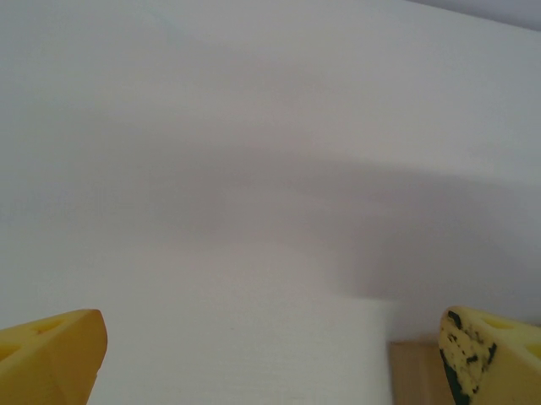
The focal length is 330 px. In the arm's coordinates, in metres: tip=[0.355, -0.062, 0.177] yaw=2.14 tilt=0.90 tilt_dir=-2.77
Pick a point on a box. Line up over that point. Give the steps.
Box: at (419, 380)
Going straight down, the gripper lands at: (221, 338)
Error right in the image ≈ 0.156 m
Error up in the image ≈ -0.029 m
Image right, in the arm's axes = (cos(yaw), sin(yaw)) = (cos(2.14), sin(2.14)) = (-0.539, 0.842)
Image up, in the arm's axes = (-sin(yaw), cos(yaw)) = (-0.842, -0.539)
Move = error right × image right + error up × image up = 0.156 × (-0.539, 0.842) + (-0.029) × (-0.842, -0.539) = (-0.060, 0.147) m
New position = tip + move = (0.355, -0.062) + (-0.060, 0.147) = (0.295, 0.085) m
Length of the move = √((-0.060)² + 0.147²) = 0.159 m
Lined up before the move (within 0.02 m)? 0.159 ≥ 0.02, so no
